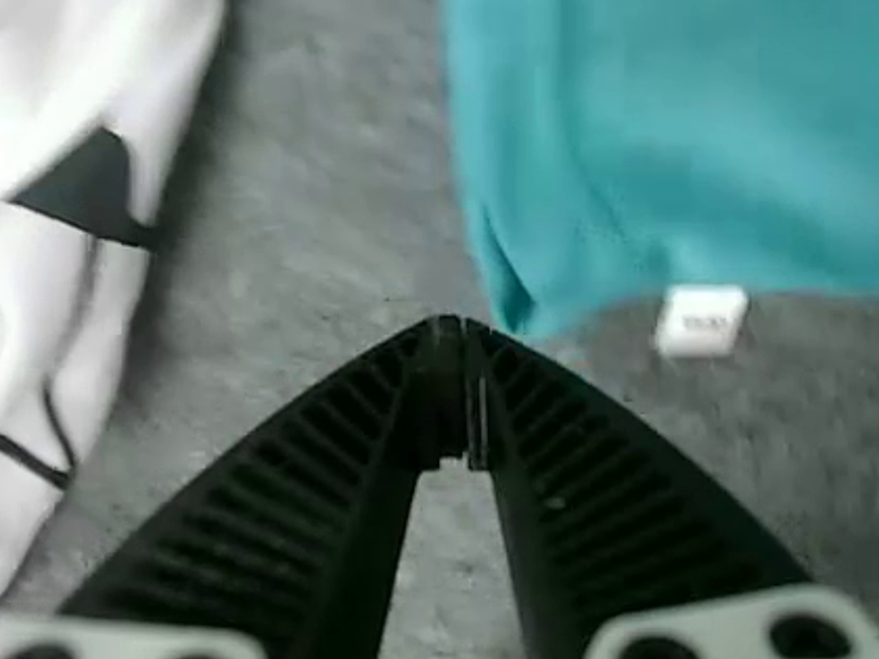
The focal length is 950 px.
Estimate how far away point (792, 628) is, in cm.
7.7
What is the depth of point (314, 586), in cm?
8.3
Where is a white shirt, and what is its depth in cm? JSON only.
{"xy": [3, 11], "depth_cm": 14.4}
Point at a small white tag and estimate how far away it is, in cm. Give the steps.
Location: (704, 323)
Opposite edges: (656, 323), (741, 323)
Apparent size = 741 − 656 = 85 px
Actual size ≈ 1.7 cm
Distance = focal length × actual size / apparent size = 950 × 1.7 / 85 = 19.0 cm
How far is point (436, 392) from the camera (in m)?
0.119
